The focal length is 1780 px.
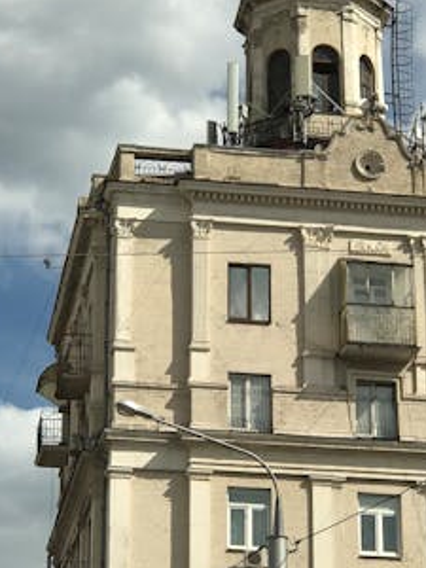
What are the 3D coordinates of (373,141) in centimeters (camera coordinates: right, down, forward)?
(461, -410, 5106)

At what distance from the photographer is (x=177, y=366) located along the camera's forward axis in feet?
158

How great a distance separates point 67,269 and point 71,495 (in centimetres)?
710

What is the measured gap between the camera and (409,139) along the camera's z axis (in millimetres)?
55317

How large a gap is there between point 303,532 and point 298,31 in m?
17.8

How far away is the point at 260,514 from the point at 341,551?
2376 mm

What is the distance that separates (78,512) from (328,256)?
10467 mm

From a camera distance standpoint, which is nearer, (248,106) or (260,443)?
(260,443)

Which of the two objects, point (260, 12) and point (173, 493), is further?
point (260, 12)

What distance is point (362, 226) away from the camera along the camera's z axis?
50.1 m

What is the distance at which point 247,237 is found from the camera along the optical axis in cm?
4934

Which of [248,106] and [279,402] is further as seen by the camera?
[248,106]

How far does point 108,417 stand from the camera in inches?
1870

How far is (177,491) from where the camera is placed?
4674 cm

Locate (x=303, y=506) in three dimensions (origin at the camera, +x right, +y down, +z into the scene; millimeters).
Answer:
(2408, 5893, 47075)

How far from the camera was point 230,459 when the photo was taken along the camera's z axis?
155ft

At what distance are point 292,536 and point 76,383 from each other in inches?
315

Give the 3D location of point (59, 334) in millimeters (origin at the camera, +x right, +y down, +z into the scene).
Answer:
(-5167, 1690, 59953)

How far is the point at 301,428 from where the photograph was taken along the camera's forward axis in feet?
157

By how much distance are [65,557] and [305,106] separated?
15.9 metres

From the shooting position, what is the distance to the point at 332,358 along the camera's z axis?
4869 centimetres
